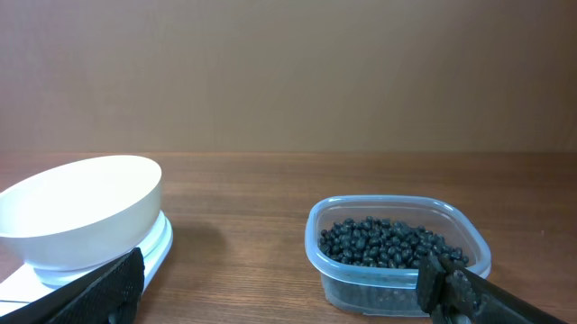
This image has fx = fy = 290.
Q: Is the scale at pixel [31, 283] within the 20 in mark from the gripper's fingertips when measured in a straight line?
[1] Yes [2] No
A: 1
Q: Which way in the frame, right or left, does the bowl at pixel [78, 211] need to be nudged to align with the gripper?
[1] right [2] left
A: 1
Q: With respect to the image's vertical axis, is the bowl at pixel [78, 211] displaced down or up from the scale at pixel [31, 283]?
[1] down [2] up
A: 2
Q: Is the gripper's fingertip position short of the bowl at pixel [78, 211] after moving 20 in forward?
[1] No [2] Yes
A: 1
